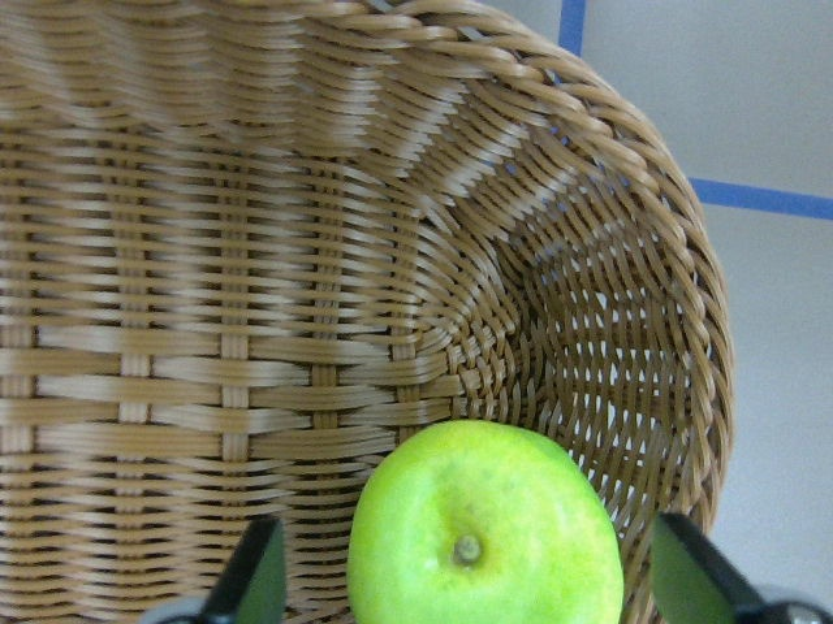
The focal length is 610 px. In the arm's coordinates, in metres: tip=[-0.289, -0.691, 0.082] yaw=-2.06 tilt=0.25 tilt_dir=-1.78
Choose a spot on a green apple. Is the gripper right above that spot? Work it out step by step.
Green apple: at (484, 538)
Where the gripper would land: (444, 505)
Offset right in the picture: about 0.011 m
Offset up in the picture: about -0.009 m
Picture right, in the arm's axes = (cos(yaw), sin(yaw)) = (cos(-2.06), sin(-2.06)) = (-0.470, -0.883)
Picture up, in the arm's axes = (-sin(yaw), cos(yaw)) = (0.883, -0.470)
Move = offset right * picture right + offset up * picture up = 0.011 * (-0.470, -0.883) + (-0.009) * (0.883, -0.470) = (-0.013, -0.005) m
New position = tip + move = (-0.289, -0.691) + (-0.013, -0.005) = (-0.302, -0.696) m
Distance to move = sqrt((-0.013)^2 + (-0.005)^2) = 0.014 m
Lined up (within 0.02 m)? 0.014 < 0.02, so yes
